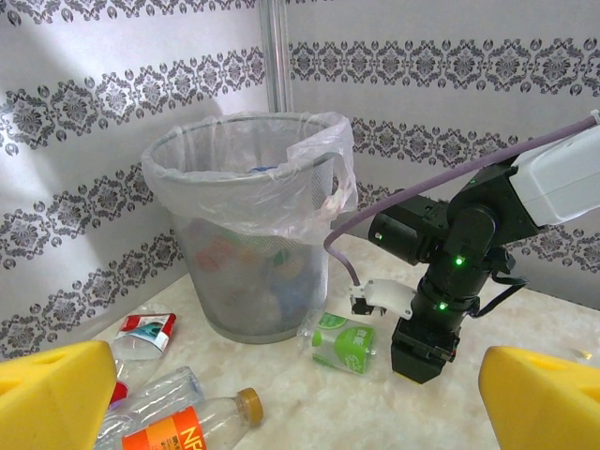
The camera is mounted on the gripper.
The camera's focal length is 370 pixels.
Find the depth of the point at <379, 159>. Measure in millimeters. 724mm
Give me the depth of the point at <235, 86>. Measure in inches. 27.4in
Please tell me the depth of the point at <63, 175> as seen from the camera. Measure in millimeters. 497mm
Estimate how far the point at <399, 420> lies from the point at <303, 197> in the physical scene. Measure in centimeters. 28.9cm
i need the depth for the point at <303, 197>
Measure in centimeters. 41.6cm
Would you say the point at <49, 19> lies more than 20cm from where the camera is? Yes
